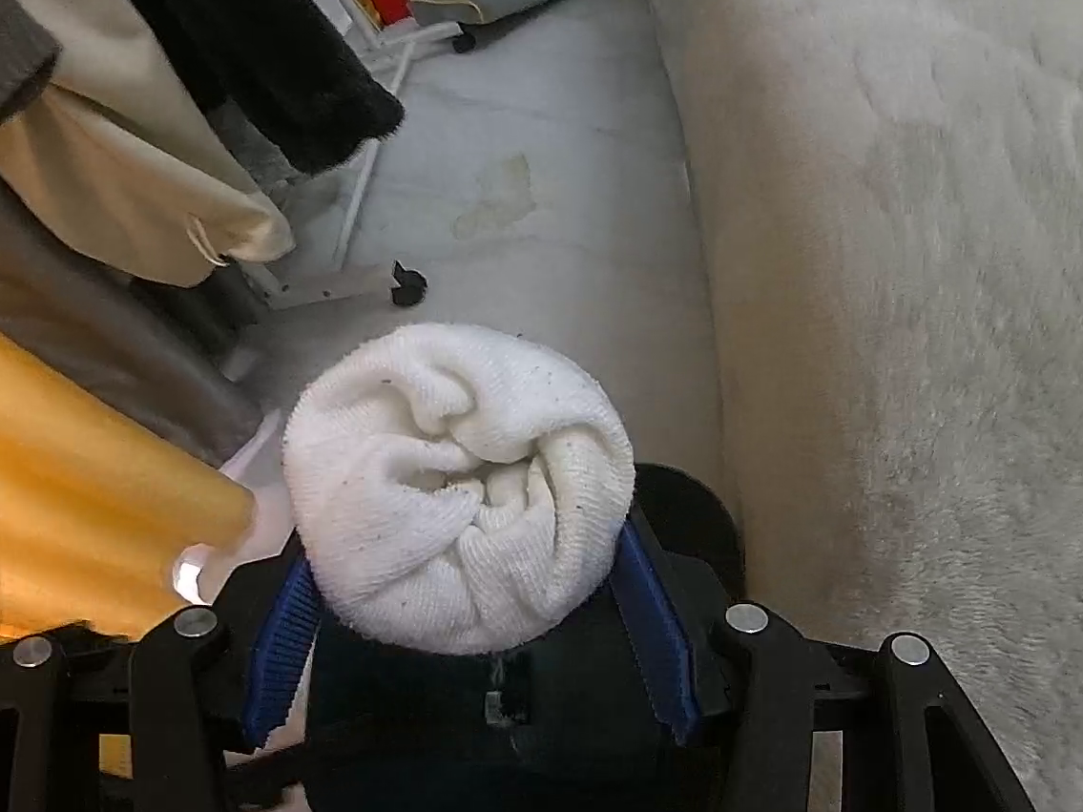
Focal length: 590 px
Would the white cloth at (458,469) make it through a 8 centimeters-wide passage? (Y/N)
Y
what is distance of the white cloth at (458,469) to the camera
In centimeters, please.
about 10.1 centimeters
